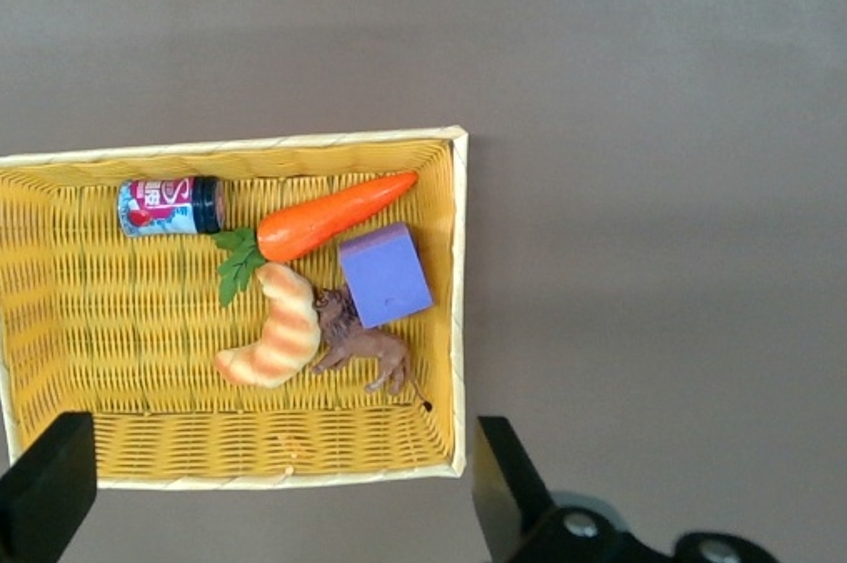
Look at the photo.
the purple block at 380,260 forward separation from fingertips along the tool axis (inches) = 13
the striped croissant toy at 287,343 along-axis distance ahead of gripper (inches) = 15
end effector lateral offset to the purple block at 380,260 (inches) = 2 right
